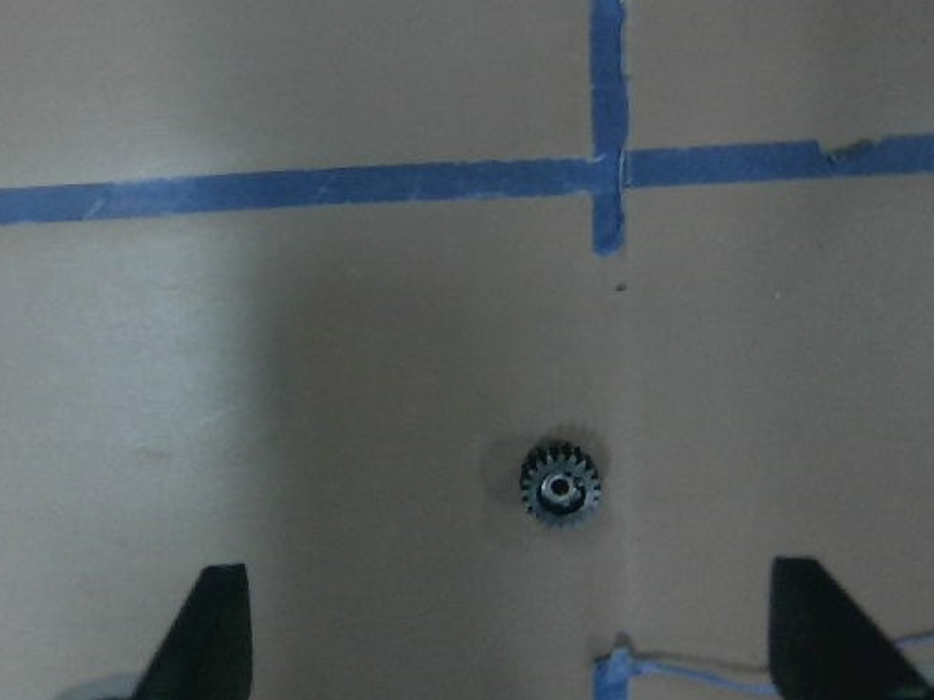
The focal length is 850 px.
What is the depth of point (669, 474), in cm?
24.0
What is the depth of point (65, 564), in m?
0.25
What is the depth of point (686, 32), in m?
0.22
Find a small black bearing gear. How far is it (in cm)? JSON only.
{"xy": [557, 479], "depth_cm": 23.6}
